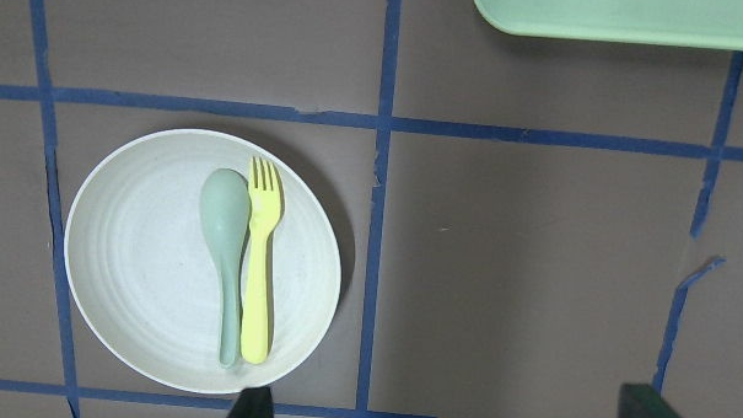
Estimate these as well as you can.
- Would the mint-green tray near (685, 6) mostly fit inside a crop of the image's left half?
- No
- Sliding the camera sideways to centre the mint-green tray near (685, 6), which way should it move, left or right?
- Right
- Turn this picture through a full turn: is the white plate near (143, 280) then on the left or right of it?
- Left
